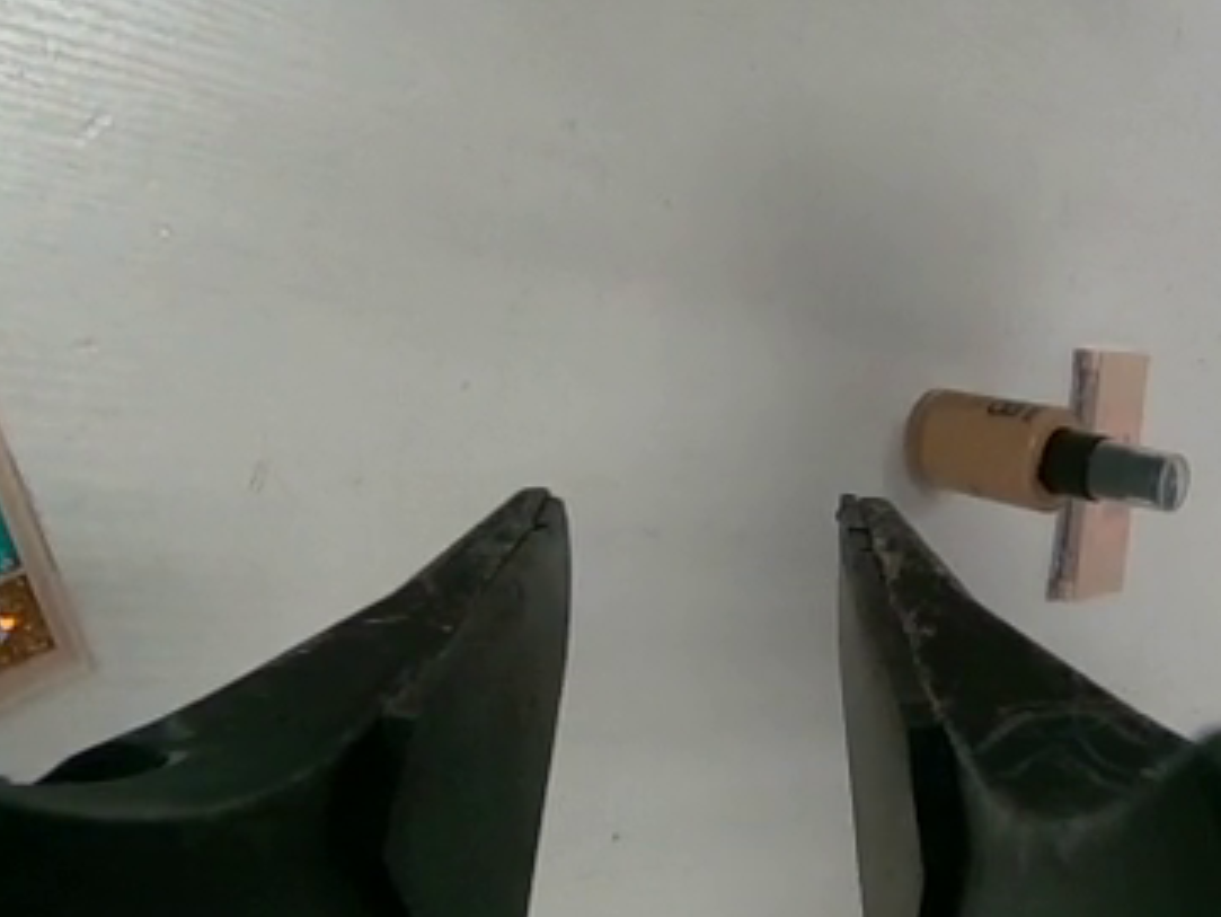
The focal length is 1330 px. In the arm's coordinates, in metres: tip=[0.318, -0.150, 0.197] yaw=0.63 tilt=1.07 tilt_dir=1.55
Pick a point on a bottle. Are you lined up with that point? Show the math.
Bottle: pixel (1026, 455)
Where the gripper would land if lowered vertically: (77, 386)
Gap right in the image ≈ 0.278 m
Gap up in the image ≈ -0.042 m
Image right, in the arm's axes = (cos(yaw), sin(yaw)) = (cos(0.63), sin(0.63)) = (0.808, 0.589)
Image up, in the arm's axes = (-sin(yaw), cos(yaw)) = (-0.589, 0.808)
Move = gap right × image right + gap up × image up = 0.278 × (0.808, 0.589) + (-0.042) × (-0.589, 0.808) = (0.249, 0.130) m
Goal = tip + move = (0.318, -0.150) + (0.249, 0.130) = (0.567, -0.020) m
Distance to move = √(0.249² + 0.130²) = 0.281 m
Lined up (within 0.02 m)? 0.281 ≥ 0.02, so no
